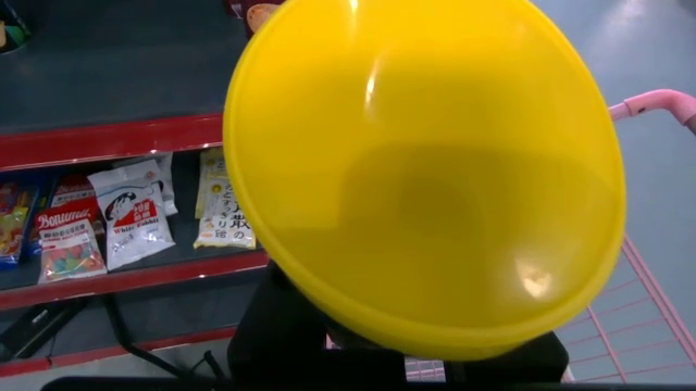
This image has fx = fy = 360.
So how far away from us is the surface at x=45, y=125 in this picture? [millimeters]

394 millimetres

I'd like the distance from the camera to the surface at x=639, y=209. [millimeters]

1501 millimetres

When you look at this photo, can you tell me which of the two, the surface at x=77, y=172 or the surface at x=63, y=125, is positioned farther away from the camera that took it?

The surface at x=77, y=172

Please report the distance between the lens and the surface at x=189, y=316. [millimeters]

1098 millimetres

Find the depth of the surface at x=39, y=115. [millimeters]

402 millimetres

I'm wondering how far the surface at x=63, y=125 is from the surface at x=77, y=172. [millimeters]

569 millimetres

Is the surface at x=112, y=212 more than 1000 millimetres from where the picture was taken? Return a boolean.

False

